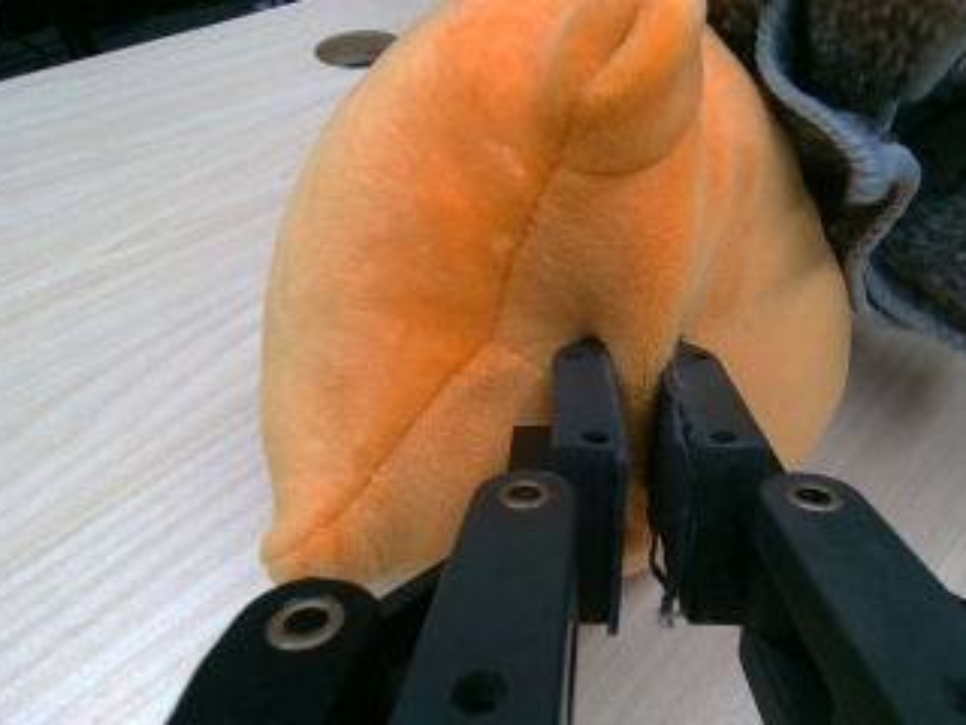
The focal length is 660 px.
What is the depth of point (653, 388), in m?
0.099
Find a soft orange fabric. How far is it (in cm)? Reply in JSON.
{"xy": [547, 200], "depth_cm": 9.4}
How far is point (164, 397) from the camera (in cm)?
19.7
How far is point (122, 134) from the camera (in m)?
0.295
